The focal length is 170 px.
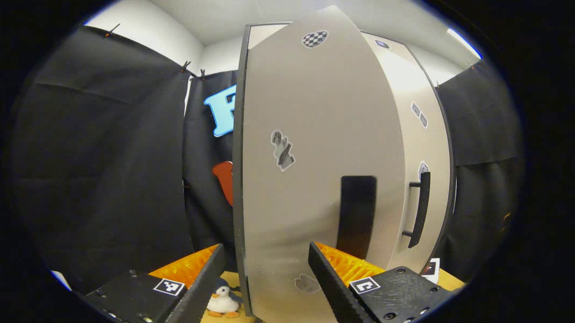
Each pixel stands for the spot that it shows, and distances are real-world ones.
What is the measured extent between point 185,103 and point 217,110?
0.722 ft

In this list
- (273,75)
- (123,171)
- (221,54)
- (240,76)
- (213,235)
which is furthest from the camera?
(221,54)

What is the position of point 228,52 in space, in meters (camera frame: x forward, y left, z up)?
(1.193, 0.494, 1.134)

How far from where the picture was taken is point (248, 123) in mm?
300

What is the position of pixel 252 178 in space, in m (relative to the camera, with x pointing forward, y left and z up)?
(0.286, 0.059, -0.033)

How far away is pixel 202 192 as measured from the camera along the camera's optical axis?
0.873 meters

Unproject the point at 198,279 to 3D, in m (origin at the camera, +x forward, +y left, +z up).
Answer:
(0.066, 0.049, -0.076)

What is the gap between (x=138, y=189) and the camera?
1.740ft

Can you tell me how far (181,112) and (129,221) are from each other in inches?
27.37

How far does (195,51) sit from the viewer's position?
113.0cm

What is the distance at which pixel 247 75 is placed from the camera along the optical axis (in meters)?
0.313

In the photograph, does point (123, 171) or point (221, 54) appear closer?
point (123, 171)

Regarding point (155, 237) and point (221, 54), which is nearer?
point (155, 237)

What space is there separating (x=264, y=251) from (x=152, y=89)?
34.97 inches

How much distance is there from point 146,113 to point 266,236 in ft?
2.572

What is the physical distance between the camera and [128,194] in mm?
476

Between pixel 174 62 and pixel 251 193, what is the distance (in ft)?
3.165

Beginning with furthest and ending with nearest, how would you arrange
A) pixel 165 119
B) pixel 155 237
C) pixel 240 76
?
pixel 165 119
pixel 155 237
pixel 240 76

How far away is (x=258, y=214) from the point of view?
271mm

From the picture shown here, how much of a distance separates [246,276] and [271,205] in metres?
0.211

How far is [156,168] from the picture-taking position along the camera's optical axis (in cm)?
63.9

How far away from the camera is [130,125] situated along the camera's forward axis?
0.489 m

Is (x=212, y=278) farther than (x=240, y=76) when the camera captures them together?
No
